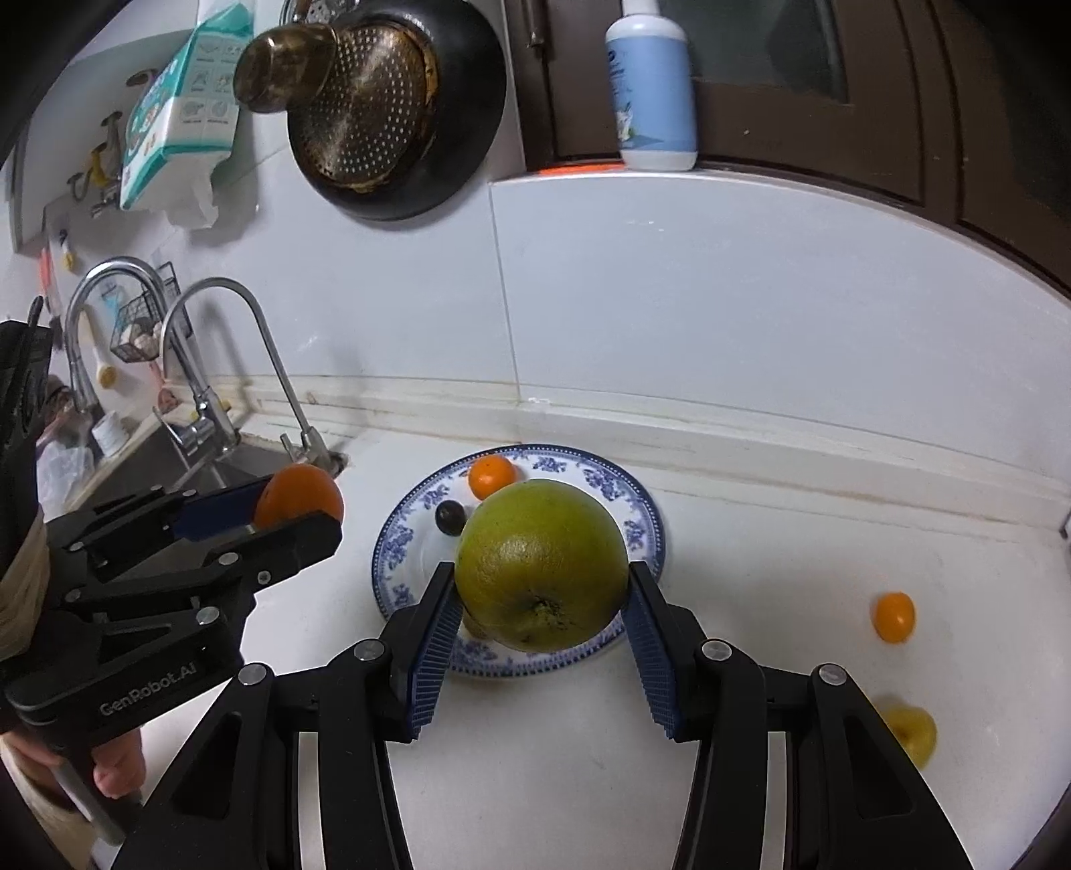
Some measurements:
Which direction of camera yaw, left or right, would bring the small orange fruit located at (299,490) closer to the middle of the image?
a: right
b: left
Answer: b: left
Splitting the image with a vertical line between the yellow fruit located at (541,569) and the small orange fruit located at (299,490), is the yellow fruit located at (541,569) in the right or left part?
a: right
b: left
Answer: a: right
